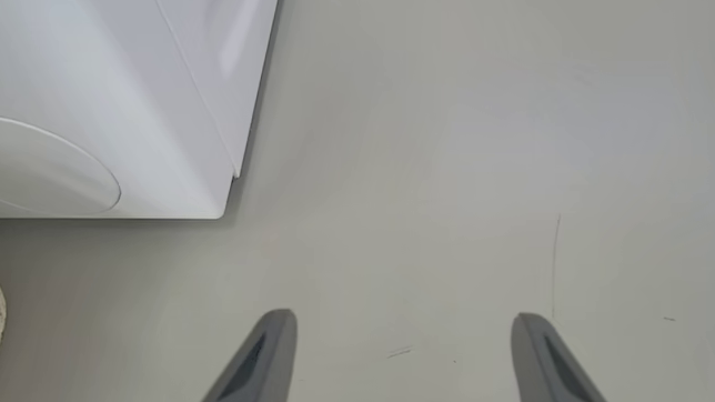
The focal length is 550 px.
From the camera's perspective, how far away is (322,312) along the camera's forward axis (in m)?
0.357

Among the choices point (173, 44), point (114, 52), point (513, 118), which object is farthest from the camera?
point (513, 118)

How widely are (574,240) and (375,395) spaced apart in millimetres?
170

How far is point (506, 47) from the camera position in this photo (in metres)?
0.471

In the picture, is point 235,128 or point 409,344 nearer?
point 409,344

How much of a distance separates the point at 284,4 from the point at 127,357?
0.344 metres

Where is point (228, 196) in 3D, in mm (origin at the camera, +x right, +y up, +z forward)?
(-91, 3, 390)

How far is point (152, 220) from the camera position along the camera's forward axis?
416mm

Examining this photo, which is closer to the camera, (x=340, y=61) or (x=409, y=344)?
(x=409, y=344)

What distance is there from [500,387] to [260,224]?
0.201 metres

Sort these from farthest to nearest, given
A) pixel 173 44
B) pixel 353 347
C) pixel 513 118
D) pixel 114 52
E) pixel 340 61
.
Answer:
pixel 340 61, pixel 513 118, pixel 353 347, pixel 173 44, pixel 114 52

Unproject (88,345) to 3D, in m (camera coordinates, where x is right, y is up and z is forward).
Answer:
(-0.180, -0.097, 0.366)

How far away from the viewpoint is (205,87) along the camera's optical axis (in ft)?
1.155

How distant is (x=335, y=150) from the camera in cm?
43.1

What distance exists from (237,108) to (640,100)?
311mm

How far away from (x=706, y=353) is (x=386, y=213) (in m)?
0.223

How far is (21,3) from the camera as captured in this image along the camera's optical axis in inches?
9.53

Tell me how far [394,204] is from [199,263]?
5.73 inches

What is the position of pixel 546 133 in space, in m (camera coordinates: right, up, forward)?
(0.145, 0.051, 0.416)

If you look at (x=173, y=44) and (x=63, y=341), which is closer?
(x=173, y=44)

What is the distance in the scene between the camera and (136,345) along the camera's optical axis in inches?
14.25

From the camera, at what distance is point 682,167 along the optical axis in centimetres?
38.5

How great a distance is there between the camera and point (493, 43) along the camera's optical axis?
0.474 meters
